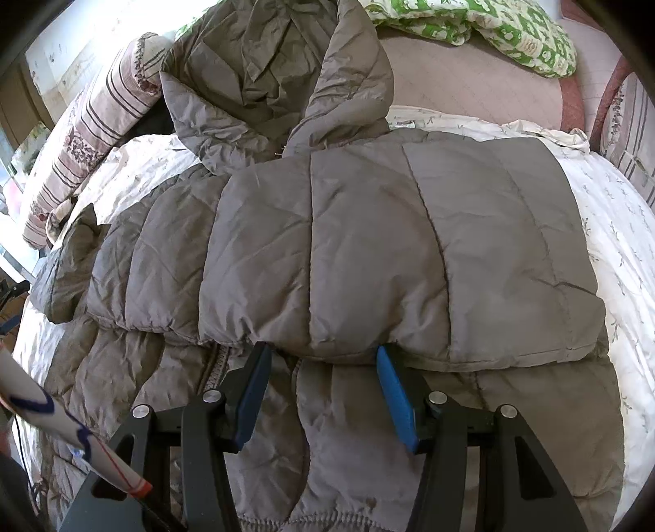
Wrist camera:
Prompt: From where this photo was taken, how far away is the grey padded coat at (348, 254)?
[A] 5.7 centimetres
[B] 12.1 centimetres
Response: B

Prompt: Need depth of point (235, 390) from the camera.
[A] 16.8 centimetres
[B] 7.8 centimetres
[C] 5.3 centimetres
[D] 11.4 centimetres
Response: B

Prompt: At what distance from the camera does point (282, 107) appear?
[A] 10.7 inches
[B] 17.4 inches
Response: A

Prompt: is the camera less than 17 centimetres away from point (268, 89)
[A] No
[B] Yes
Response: A

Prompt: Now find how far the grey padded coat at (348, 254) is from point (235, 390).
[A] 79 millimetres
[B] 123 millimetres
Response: A

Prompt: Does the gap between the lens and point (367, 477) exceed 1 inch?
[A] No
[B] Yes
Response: B

